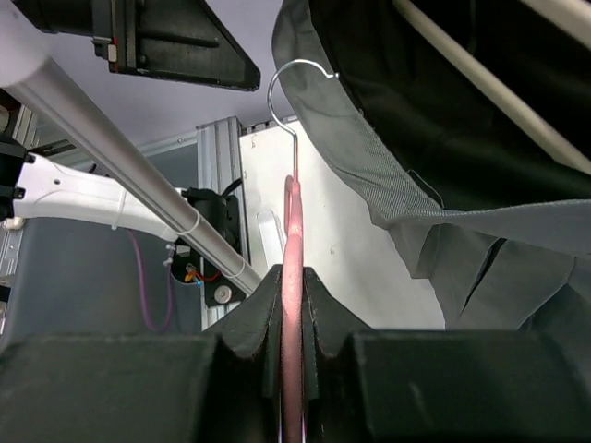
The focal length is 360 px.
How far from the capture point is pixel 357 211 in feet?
2.001

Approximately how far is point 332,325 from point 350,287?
492 millimetres

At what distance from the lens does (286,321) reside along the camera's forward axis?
0.345ft

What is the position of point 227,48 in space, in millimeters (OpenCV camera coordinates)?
(-41, -107, 226)

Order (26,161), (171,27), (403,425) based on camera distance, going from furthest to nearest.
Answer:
1. (26,161)
2. (171,27)
3. (403,425)

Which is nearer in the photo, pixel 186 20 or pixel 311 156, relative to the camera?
pixel 186 20

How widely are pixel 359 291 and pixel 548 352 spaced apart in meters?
0.537

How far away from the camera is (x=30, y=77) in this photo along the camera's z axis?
5.19 inches

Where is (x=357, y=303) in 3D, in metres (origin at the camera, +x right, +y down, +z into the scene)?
(0.097, 0.125, 0.548)

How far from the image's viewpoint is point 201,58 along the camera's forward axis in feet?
0.730

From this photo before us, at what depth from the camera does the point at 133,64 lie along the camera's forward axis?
20.4 centimetres

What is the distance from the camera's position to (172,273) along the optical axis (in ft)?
2.103

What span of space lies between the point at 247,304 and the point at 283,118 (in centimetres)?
69.8

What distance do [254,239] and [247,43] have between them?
0.333 m

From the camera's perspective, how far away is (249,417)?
0.061m

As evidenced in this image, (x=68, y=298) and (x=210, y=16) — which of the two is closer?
(x=210, y=16)

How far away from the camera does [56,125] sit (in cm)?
15.1
